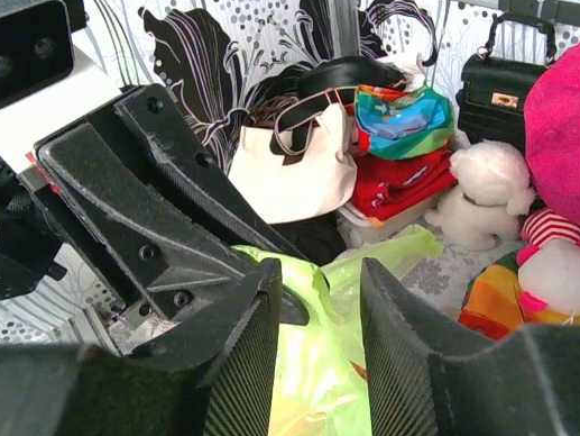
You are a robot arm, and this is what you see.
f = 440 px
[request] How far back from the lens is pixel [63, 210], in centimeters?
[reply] 17.7
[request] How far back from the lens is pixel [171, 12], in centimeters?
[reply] 73.5
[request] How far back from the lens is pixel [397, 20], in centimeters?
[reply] 84.1
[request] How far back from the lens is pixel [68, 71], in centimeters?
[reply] 17.8
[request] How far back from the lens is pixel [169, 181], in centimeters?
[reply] 17.8
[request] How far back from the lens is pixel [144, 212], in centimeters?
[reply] 16.4
